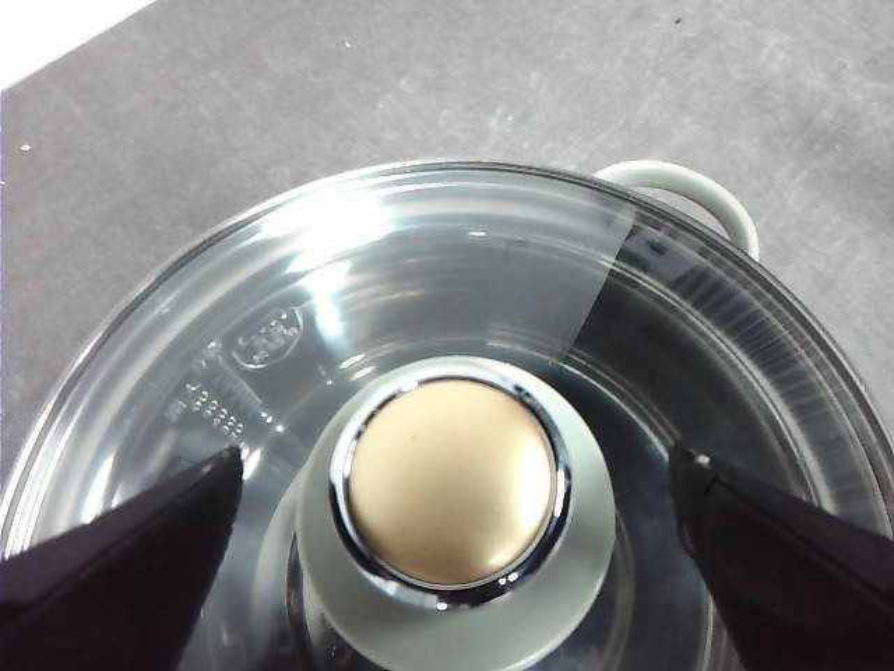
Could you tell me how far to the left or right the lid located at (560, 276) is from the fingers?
0.038 meters right
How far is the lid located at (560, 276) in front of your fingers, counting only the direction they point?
about 0.110 meters
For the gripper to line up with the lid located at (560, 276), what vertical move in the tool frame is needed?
0.011 meters up
